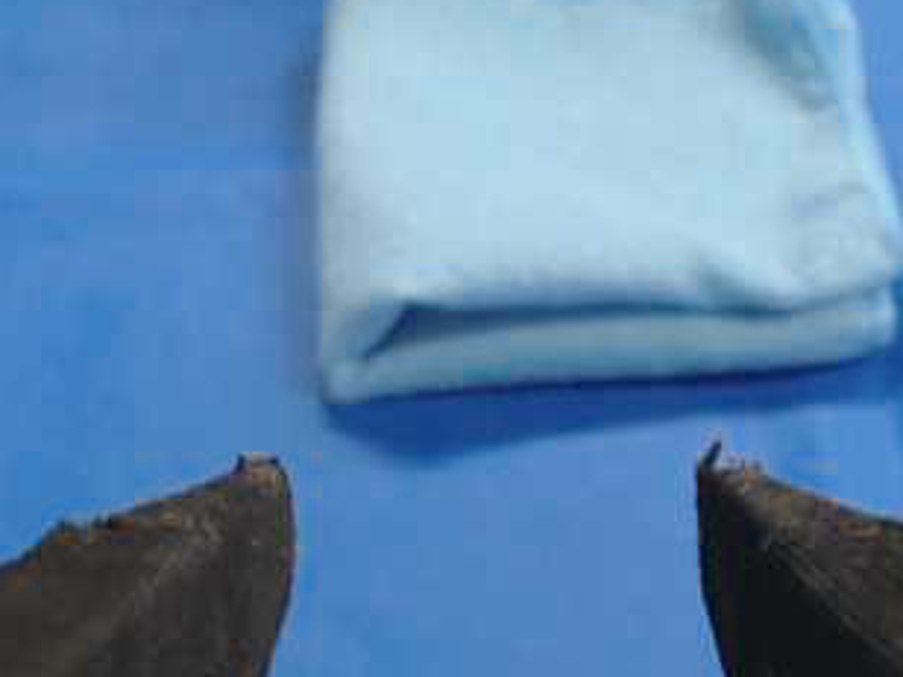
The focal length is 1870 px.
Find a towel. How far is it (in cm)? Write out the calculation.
Pixel: (579, 186)
Edges: (319, 175), (871, 127)
Span in pixels = √((871 - 319)² + (175 - 127)²) = 554 px
Physical span ≈ 14.1 cm
Depth = focal length · physical span / span in pixels = 1870 · 14.1 / 554 = 47.6 cm
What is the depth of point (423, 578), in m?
0.408
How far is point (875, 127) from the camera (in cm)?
50.2
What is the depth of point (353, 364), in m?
0.440
